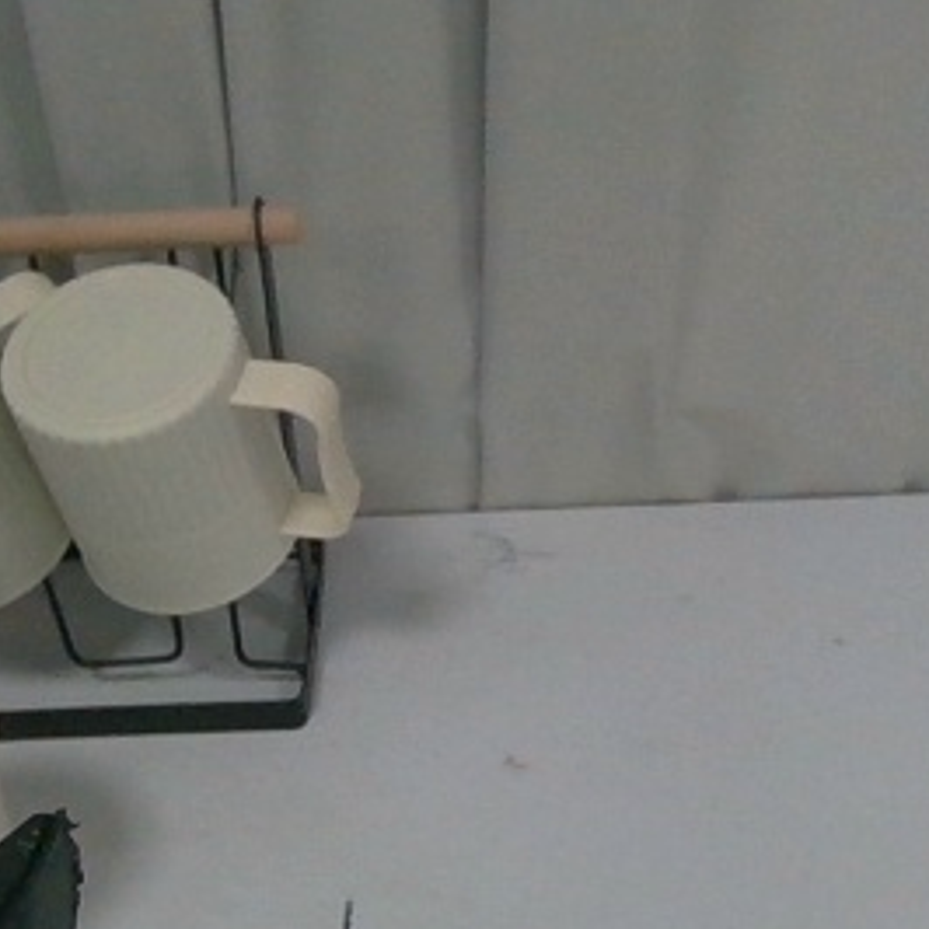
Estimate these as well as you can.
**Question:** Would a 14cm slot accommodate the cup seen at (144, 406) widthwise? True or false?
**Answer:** true

